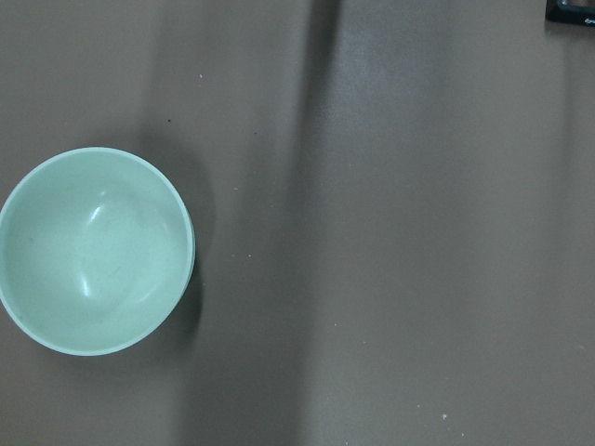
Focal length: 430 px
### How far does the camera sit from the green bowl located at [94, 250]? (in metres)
about 0.340 metres

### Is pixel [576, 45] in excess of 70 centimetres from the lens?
no

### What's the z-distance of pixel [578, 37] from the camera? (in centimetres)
about 33.2 centimetres

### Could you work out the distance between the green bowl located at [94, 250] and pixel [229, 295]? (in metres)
about 0.114 metres

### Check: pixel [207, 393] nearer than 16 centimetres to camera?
no

